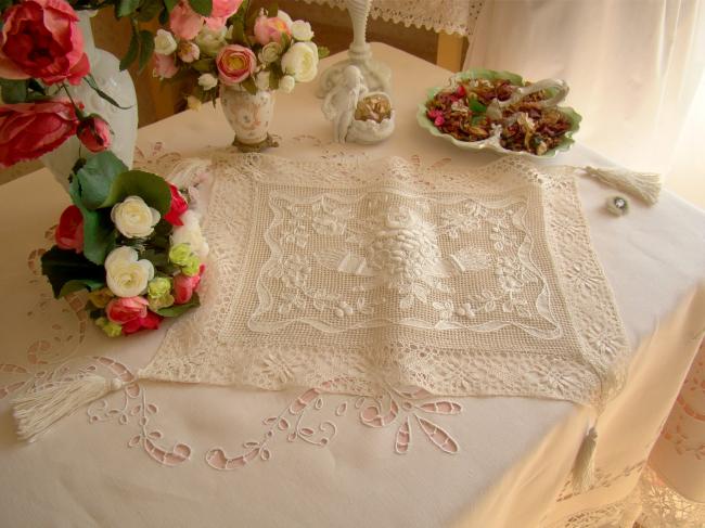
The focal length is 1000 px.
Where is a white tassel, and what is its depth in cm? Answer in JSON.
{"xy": [58, 402], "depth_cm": 103.8}
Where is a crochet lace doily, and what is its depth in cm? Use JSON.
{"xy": [397, 282], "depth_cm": 112.8}
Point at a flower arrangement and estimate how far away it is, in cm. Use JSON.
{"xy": [126, 246], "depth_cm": 106.2}
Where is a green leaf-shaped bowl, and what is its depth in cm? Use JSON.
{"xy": [486, 144], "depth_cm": 132.1}
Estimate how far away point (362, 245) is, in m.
1.192
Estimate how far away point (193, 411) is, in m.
1.046
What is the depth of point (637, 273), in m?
1.165
